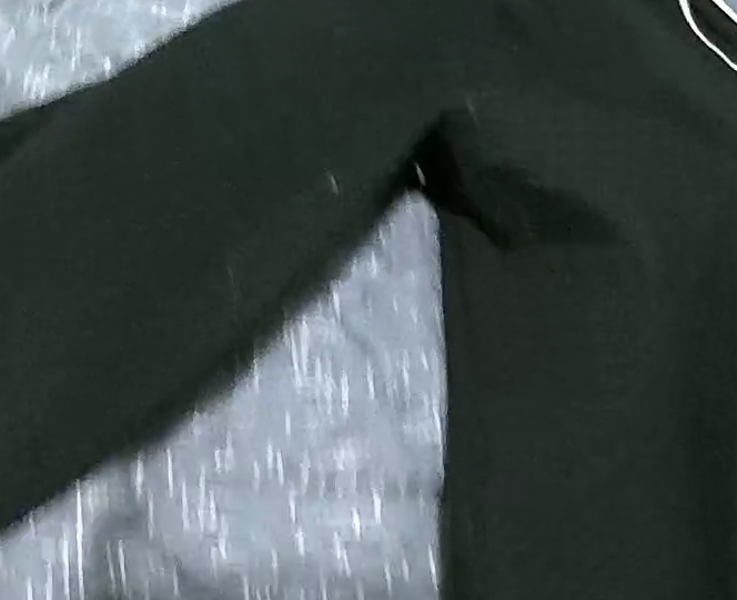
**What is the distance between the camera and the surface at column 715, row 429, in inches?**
7.5 in

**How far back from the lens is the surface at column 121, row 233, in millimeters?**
155 mm

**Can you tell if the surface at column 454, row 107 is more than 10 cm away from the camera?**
yep

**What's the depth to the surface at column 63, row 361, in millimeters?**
141 mm

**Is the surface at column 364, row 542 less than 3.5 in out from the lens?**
nope

